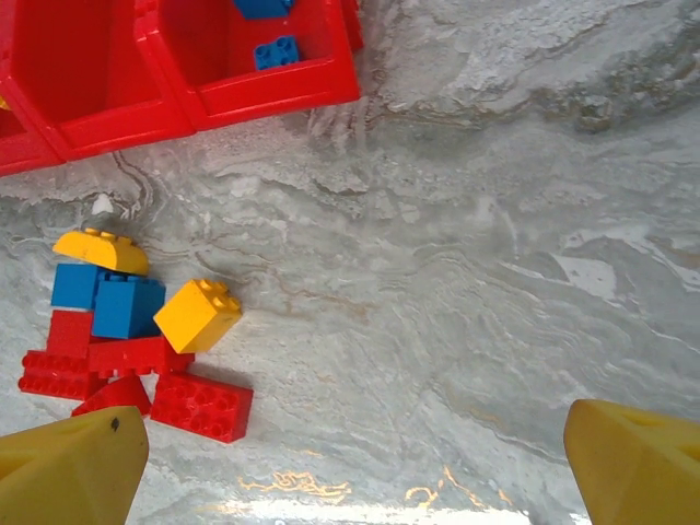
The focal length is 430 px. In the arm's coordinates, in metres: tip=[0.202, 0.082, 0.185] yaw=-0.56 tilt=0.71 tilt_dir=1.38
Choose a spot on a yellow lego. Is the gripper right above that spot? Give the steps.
Yellow lego: at (200, 312)
Where the gripper would land: (441, 379)
Offset right in the image ~ -0.145 m
Offset up in the image ~ 0.043 m
Image right, in the arm's axes = (cos(yaw), sin(yaw)) = (cos(-0.56), sin(-0.56)) = (0.847, -0.531)
Image up, in the arm's axes = (-sin(yaw), cos(yaw)) = (0.531, 0.847)
Move = offset right * image right + offset up * image up = -0.145 * (0.847, -0.531) + 0.043 * (0.531, 0.847) = (-0.100, 0.113) m
Target = tip + move = (0.202, 0.082) + (-0.100, 0.113) = (0.102, 0.195) m
Length of the move = sqrt((-0.100)**2 + 0.113**2) = 0.151 m
Lined up (within 0.02 m)? 0.151 >= 0.02, so no
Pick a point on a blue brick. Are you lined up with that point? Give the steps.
Blue brick: at (127, 303)
Where the gripper would land: (441, 379)
Offset right in the image ~ -0.204 m
Offset up in the image ~ 0.052 m
Image right, in the arm's axes = (cos(yaw), sin(yaw)) = (cos(-0.56), sin(-0.56)) = (0.847, -0.531)
Image up, in the arm's axes = (-sin(yaw), cos(yaw)) = (0.531, 0.847)
Move = offset right * image right + offset up * image up = -0.204 * (0.847, -0.531) + 0.052 * (0.531, 0.847) = (-0.145, 0.152) m
Target = tip + move = (0.202, 0.082) + (-0.145, 0.152) = (0.057, 0.234) m
Length of the move = sqrt((-0.145)**2 + 0.152**2) = 0.210 m
Lined up (within 0.02 m)? 0.210 >= 0.02, so no
